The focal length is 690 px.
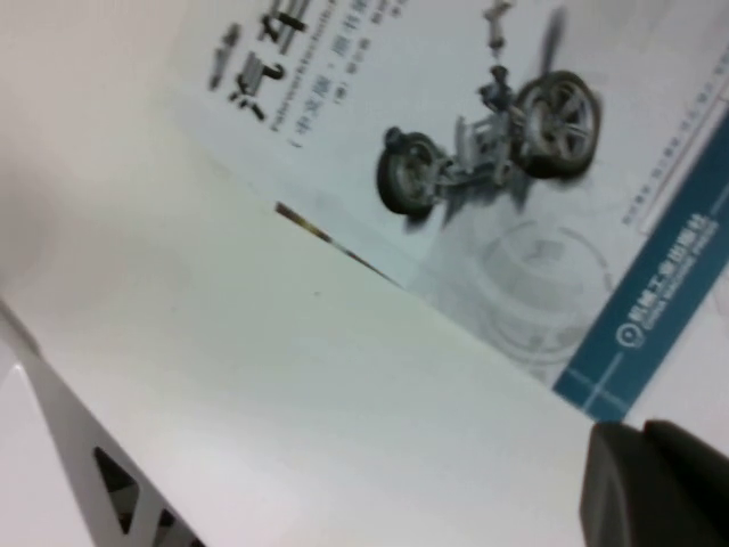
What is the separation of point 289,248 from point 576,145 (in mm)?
132

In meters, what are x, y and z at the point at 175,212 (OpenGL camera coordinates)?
(-0.087, 0.036, -0.325)

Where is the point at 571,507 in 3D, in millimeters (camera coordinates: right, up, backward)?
(68, -71, -225)

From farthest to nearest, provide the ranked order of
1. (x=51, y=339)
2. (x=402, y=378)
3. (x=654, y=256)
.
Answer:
(x=51, y=339) → (x=402, y=378) → (x=654, y=256)

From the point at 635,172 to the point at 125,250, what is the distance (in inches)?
9.52

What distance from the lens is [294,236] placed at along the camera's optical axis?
0.952 feet

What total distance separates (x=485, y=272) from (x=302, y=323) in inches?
3.79

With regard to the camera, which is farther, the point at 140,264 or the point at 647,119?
the point at 140,264

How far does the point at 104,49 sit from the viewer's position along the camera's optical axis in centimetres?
34.9

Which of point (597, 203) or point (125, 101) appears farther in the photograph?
point (125, 101)

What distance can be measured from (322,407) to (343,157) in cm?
10.1

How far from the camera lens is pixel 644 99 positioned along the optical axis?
19.2 cm

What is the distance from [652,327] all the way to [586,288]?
2.1 centimetres

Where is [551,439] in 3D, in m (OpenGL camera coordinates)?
(0.062, -0.049, -0.227)

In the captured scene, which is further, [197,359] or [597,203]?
[197,359]

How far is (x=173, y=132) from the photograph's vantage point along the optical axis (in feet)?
1.068

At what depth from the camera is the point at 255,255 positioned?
30.1 cm

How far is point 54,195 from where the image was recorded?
0.366 m

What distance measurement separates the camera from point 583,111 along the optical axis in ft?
0.659

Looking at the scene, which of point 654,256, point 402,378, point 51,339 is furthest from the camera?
point 51,339

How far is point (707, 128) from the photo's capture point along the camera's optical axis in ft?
0.603

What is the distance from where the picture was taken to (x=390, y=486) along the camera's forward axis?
26.2cm

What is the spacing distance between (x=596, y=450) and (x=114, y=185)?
293 mm
